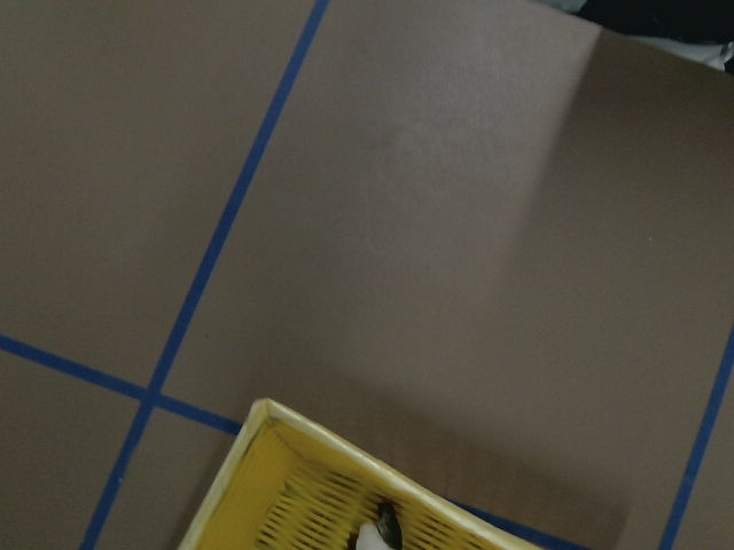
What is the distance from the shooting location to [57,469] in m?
0.382

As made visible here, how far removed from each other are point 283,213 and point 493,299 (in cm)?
17.0

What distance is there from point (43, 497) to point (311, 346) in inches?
8.75

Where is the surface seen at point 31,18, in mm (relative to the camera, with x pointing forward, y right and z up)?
(390, -249, 189)

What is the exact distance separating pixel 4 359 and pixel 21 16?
253 millimetres

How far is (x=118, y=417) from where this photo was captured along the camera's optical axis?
0.385 metres

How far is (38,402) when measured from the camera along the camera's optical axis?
15.08 inches

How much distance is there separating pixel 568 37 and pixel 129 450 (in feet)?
1.491

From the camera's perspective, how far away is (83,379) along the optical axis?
1.263 ft

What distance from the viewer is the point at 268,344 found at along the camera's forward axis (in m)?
0.391

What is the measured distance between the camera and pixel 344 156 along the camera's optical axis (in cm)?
39.8

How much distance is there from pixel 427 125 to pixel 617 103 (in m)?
0.149

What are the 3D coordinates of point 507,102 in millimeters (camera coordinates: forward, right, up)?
(404, 107, 131)

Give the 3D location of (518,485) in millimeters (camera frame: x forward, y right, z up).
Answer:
(394, 113, -158)

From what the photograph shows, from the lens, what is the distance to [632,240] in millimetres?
405

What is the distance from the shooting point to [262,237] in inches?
15.48

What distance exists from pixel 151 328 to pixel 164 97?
0.171 metres

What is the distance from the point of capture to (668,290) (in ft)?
1.328

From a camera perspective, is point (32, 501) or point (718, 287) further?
point (718, 287)
